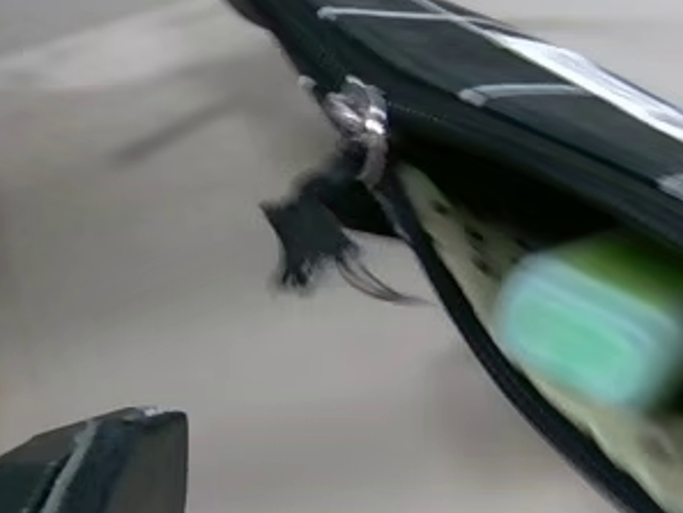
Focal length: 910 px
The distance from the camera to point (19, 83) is 13.9 in.
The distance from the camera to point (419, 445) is 7.8 in.
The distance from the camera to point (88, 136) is 12.5 in.
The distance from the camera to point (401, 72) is 5.6 in.
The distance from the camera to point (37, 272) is 10.9 in.
